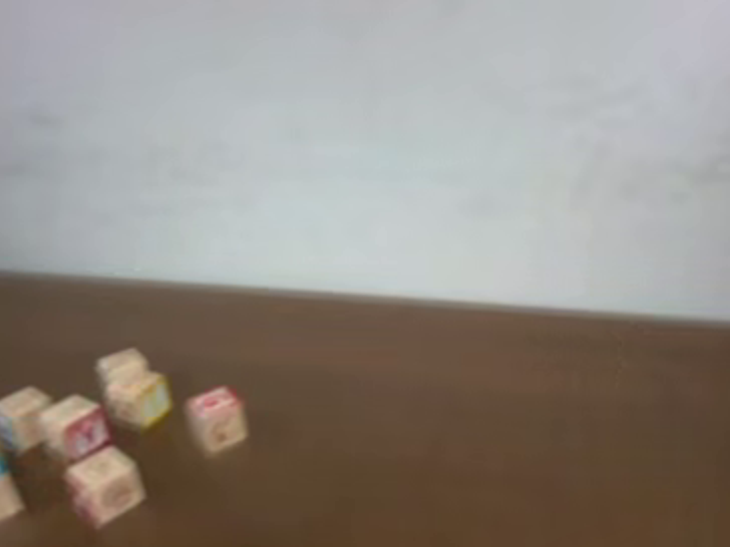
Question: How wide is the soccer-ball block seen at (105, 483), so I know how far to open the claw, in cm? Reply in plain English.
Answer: The soccer-ball block seen at (105, 483): about 4.5 cm.

